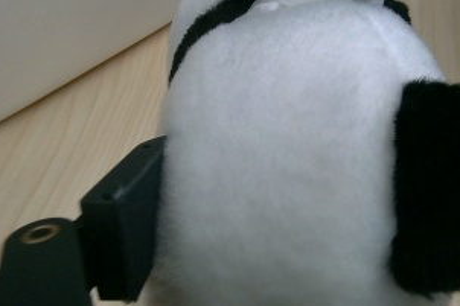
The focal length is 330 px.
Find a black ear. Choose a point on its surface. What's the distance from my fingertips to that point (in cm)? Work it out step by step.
Where the fingertips would meet: pixel (300, 154), depth: about 11.4 cm
Black ear: pixel (454, 200), depth: about 5.8 cm
Ahead = object depth - fingertip depth = 5.8 - 11.4 = -5.6 cm
Right of the fingertips: about 2.3 cm
Down from the fingertips: about 0.5 cm
Total distance = sqrt(ahead^2 + right^2 + down^2) = sqrt((-5.6)^2 + 2.3^2 + 0.5^2) = 6.1 cm
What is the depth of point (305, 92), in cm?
8.4
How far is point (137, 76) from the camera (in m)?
0.30
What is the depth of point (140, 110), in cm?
28.9
